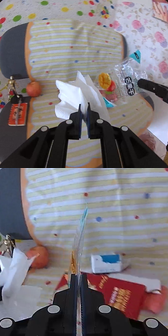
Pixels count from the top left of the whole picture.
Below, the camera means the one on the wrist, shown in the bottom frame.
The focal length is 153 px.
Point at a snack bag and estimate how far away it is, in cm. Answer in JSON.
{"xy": [80, 243], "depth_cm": 15.2}
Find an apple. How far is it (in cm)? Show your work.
Location: (40, 257)
Endpoints: (34, 247), (43, 268)
Size in pixels = √((43 − 34)² + (268 − 247)²) = 23 px
Actual size ≈ 7.4 cm
Depth = focal length × actual size / size in pixels = 153 × 7.4 / 23 = 49.2 cm
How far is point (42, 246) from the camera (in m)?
0.500
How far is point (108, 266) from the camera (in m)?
0.337
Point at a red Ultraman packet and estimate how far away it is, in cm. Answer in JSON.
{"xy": [121, 295], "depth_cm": 27.5}
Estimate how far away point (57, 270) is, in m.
0.454
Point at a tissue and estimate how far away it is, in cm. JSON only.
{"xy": [12, 270], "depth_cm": 18.8}
